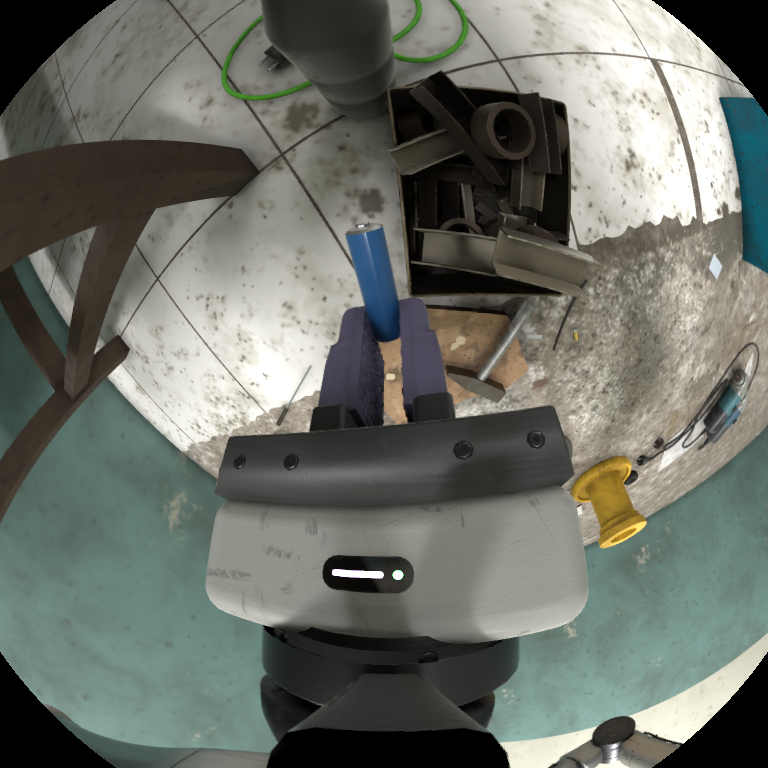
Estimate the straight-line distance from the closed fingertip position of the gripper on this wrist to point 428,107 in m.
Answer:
0.208

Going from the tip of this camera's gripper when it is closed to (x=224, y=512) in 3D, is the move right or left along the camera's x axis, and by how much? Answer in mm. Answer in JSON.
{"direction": "left", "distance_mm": 46}

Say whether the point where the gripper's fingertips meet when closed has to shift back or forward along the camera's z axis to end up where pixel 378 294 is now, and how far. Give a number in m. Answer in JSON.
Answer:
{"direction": "back", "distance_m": 0.027}

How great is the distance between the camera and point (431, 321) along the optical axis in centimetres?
37.4

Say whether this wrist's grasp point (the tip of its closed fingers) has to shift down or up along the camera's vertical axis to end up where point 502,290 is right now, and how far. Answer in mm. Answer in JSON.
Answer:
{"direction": "up", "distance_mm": 80}

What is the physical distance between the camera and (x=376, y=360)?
0.396 ft

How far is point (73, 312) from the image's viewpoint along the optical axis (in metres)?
0.189

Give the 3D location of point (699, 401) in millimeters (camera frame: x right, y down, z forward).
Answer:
(889, 49, 432)

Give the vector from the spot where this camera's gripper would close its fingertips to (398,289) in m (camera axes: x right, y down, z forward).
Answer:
(0.016, -0.104, 0.237)

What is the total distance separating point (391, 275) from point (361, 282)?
0.46 inches

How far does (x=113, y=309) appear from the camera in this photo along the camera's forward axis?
0.390 metres

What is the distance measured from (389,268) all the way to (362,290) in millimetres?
13

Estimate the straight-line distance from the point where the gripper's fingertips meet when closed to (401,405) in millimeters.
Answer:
346

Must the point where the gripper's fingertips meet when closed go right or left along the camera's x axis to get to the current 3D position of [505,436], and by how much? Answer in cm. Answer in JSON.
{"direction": "right", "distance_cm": 2.5}

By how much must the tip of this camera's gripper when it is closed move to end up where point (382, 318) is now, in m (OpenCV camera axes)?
(-0.004, -0.003, -0.020)

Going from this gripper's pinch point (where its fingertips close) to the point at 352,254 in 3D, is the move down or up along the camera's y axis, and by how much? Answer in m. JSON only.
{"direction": "up", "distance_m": 0.024}

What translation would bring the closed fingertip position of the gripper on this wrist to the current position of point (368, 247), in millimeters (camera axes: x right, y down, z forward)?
(-9, -24, -39)

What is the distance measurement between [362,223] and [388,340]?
49 mm

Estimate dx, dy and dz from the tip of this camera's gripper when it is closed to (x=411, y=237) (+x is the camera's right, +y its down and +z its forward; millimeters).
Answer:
(29, -148, 170)

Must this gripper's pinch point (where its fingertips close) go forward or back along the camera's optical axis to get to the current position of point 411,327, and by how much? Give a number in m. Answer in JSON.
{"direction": "back", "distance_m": 0.029}
